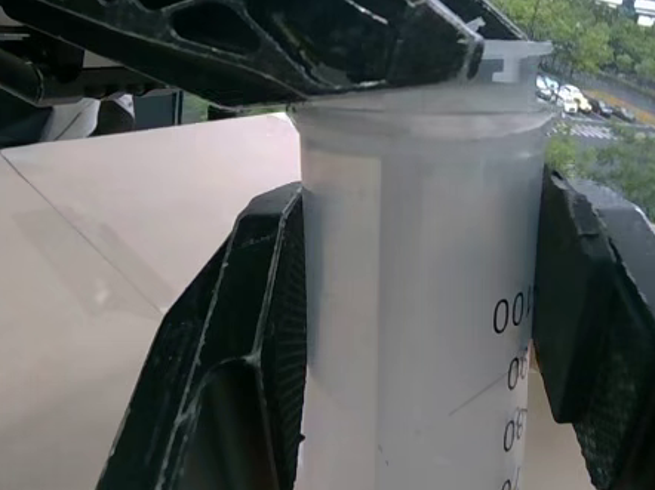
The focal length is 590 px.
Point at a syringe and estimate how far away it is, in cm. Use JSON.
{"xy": [423, 178], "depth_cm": 7.8}
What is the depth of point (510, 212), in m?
0.083
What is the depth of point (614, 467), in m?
0.065
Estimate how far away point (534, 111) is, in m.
0.082
